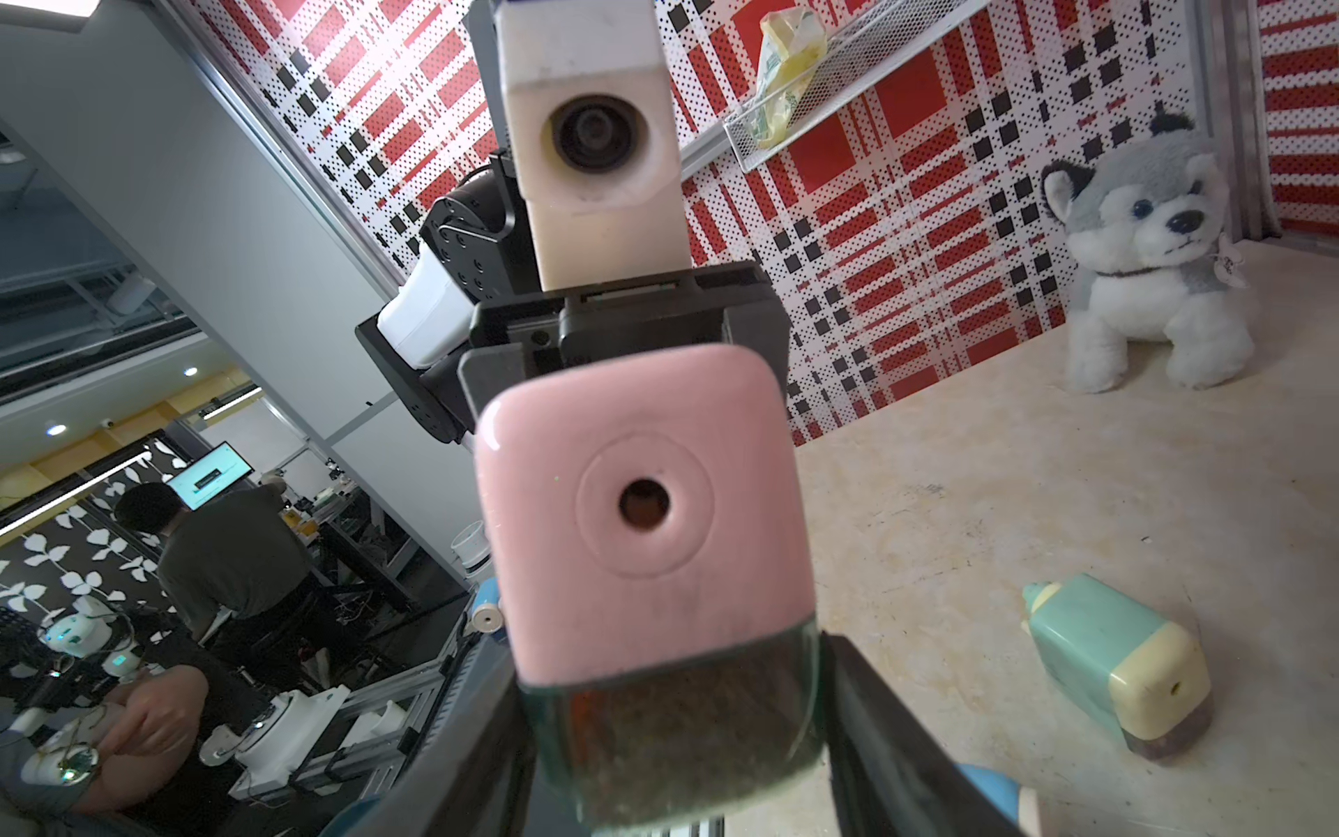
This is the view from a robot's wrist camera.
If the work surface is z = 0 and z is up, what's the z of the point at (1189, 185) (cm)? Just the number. 18.1
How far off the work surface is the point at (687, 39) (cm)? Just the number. 52.2
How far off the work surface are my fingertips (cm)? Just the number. 33.8
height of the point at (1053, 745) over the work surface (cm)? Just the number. 0.0
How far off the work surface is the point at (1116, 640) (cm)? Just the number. 8.1
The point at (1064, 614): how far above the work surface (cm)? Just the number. 8.0
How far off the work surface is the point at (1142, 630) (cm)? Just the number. 8.2
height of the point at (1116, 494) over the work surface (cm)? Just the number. 0.0
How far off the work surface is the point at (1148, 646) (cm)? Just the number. 8.0
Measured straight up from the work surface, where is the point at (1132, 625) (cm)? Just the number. 8.2
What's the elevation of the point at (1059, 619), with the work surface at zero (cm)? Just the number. 7.9
